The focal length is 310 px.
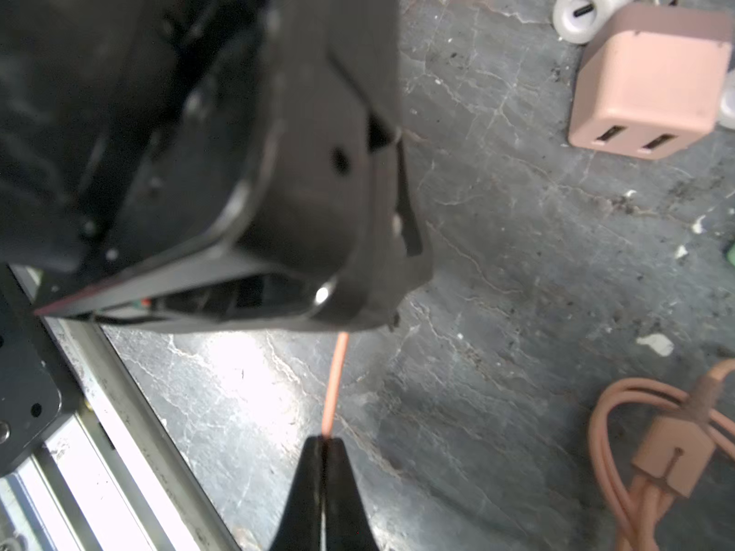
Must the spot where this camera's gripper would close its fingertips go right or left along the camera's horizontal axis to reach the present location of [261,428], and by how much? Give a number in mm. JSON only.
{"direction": "left", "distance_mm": 37}

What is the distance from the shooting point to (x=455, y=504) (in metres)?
0.14

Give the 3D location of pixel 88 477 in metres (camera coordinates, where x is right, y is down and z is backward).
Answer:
(-0.137, 0.093, -0.134)

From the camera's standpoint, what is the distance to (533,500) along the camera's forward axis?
0.14m

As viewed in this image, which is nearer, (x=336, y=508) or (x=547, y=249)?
(x=336, y=508)

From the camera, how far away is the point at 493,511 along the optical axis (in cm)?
13.5

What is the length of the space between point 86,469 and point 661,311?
0.891 feet

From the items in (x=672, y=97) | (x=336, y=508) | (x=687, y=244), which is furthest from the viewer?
(x=687, y=244)

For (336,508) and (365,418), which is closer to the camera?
(336,508)

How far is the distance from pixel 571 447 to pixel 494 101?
148 mm

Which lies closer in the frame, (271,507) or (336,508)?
(336,508)

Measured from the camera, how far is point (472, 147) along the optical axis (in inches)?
6.16

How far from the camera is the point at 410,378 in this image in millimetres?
142

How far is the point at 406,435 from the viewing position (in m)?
0.14

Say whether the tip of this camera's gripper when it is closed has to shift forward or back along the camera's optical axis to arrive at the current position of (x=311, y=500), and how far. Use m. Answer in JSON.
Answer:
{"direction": "back", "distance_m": 0.027}

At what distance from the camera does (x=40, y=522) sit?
13.0cm

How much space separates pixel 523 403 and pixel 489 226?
0.07m

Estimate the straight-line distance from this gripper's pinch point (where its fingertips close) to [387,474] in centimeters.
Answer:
5.5

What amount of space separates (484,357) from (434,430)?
3.7cm

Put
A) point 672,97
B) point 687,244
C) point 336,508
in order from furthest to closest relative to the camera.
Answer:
1. point 687,244
2. point 672,97
3. point 336,508

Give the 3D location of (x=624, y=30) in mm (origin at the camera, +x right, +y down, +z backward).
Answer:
(98, -89, -135)

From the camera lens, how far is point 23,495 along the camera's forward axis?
131 millimetres

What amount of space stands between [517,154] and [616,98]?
3.6 cm

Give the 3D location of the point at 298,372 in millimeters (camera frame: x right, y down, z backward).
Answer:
(-33, 42, -141)

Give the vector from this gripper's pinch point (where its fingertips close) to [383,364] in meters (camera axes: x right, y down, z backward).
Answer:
(0.019, -0.013, -0.048)

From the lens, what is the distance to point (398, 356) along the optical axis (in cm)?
14.3

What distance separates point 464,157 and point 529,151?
2.9 cm
